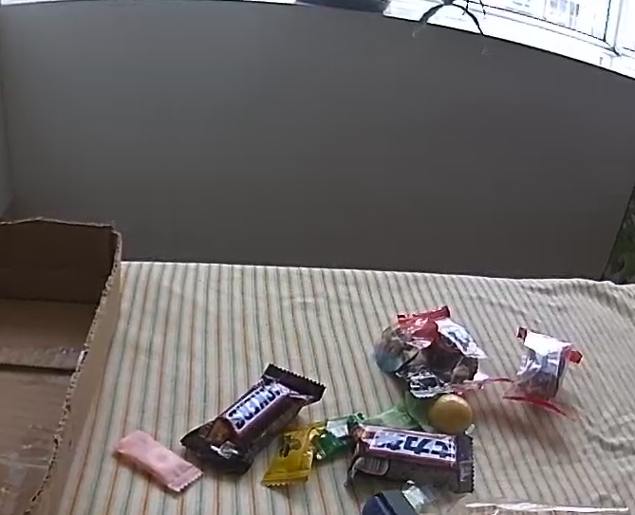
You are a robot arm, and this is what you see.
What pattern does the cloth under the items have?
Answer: The cloth has a pattern of thin stripes.
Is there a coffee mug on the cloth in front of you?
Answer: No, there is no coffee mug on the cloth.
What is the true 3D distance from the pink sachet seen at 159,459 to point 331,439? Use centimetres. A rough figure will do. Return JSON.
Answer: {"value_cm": 10}
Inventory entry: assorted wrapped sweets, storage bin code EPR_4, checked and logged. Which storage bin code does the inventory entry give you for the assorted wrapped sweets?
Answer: The storage bin code is EPR_4.
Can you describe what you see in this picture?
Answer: Several wrapped sweets and a small yellowish round object lie on a striped cloth, with an open cardboard box on the left and a plain grey panel behind.
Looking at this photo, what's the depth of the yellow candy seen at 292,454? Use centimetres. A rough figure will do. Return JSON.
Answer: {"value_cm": 30}
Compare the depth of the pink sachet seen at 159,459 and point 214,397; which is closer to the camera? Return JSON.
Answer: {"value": "pink sachet seen at 159,459"}
